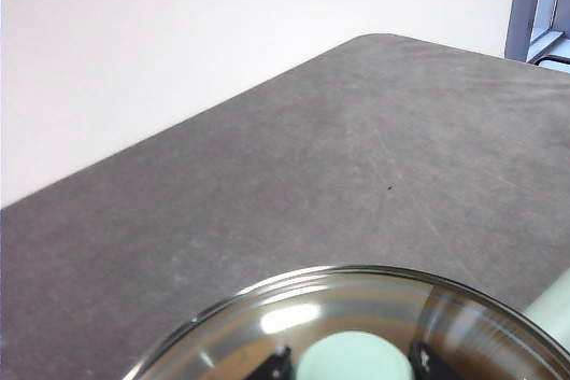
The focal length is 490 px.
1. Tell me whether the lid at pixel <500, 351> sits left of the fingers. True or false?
False
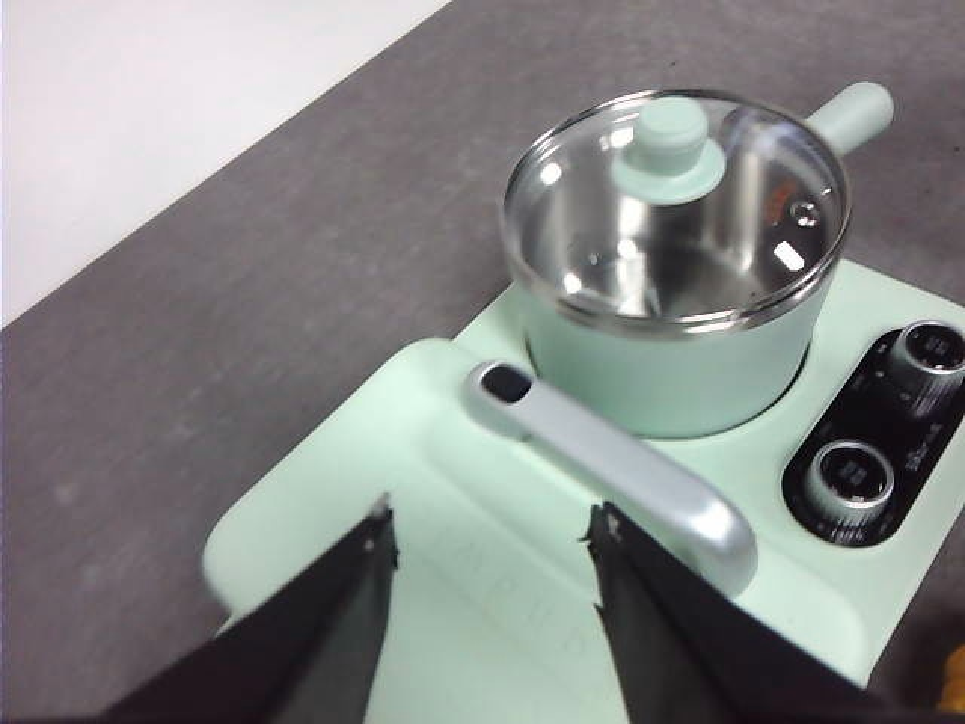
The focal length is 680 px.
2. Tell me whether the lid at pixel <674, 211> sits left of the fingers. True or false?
False
